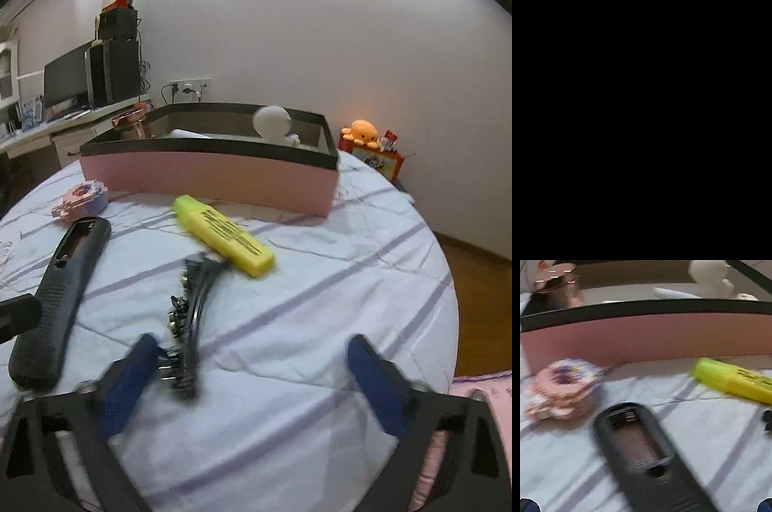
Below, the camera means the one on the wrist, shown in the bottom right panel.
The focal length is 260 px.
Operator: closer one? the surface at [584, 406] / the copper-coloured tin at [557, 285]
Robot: surface at [584, 406]
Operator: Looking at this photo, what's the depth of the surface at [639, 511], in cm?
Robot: 12.2
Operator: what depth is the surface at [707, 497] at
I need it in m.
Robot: 0.122
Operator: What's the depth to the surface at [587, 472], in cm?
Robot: 14.9
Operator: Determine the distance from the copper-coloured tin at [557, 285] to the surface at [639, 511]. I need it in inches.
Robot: 8.7
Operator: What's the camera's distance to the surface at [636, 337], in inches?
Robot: 8.8
